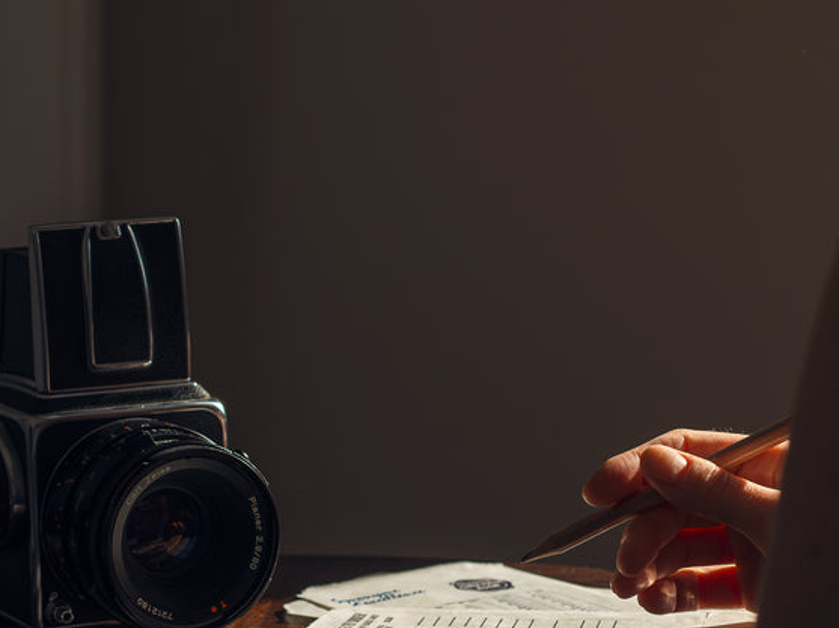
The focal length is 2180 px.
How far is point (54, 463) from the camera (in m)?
0.88
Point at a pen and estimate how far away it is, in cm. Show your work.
Position in the image: (652, 496)
Endpoints: (520, 562), (788, 426)
Size in pixels = sqrt((788 - 520)**2 + (562 - 426)**2) = 301 px
Actual size ~ 11.5 cm
Distance = focal length * actual size / size in pixels = 2180 * 11.5 / 301 = 83.3 cm
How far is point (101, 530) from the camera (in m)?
0.85
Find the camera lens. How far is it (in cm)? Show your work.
Position in the image: (160, 527)
Endpoints: (51, 482), (271, 570)
Size in pixels = sqrt((271 - 51)**2 + (570 - 482)**2) = 237 px
Actual size ~ 9.5 cm
Distance = focal length * actual size / size in pixels = 2180 * 9.5 / 237 = 87.4 cm
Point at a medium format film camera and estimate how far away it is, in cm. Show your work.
Position in the image: (89, 449)
Endpoints: (56, 226), (116, 624)
Size in pixels = sqrt((116 - 56)**2 + (624 - 226)**2) = 402 px
Actual size ~ 16.3 cm
Distance = focal length * actual size / size in pixels = 2180 * 16.3 / 402 = 88.4 cm
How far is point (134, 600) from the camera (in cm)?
85.1
